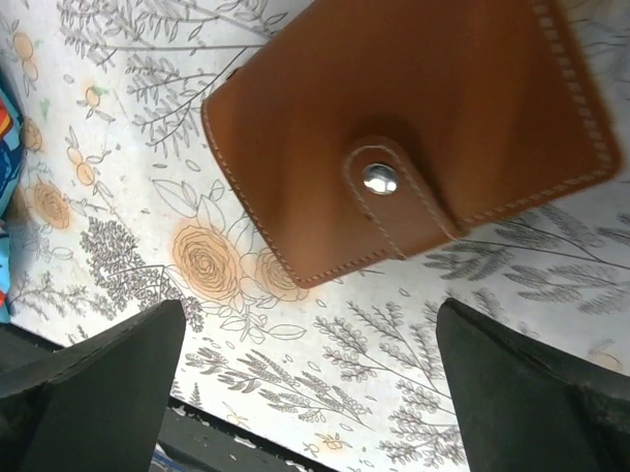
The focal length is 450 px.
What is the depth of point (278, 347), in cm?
21.4
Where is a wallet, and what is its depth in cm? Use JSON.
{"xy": [408, 121], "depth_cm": 11.5}
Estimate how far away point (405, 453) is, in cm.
20.7
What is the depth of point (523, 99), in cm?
10.2
